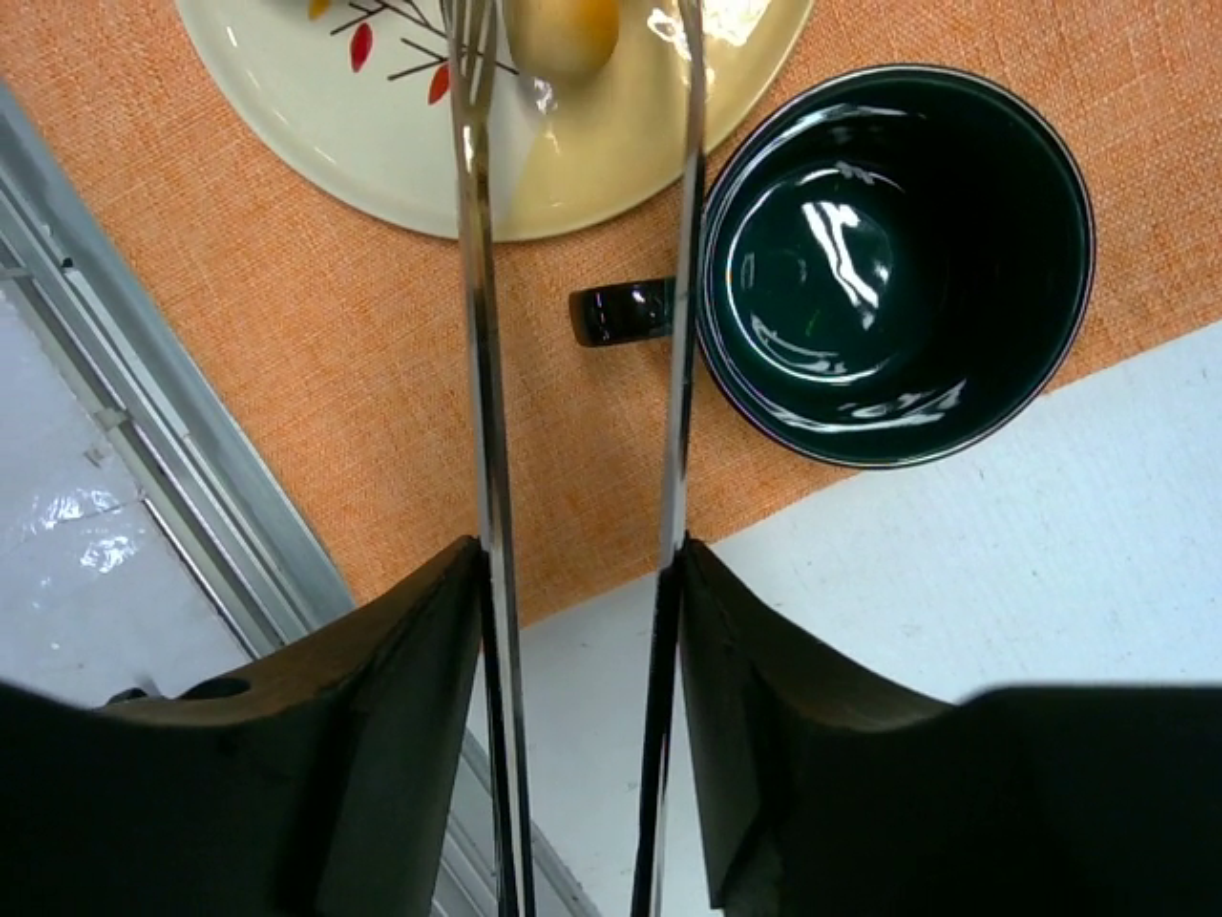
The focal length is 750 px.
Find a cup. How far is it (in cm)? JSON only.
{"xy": [894, 249], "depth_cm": 23.3}
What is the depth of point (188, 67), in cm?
24.5
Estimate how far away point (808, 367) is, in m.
0.245
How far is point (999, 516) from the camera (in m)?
0.270
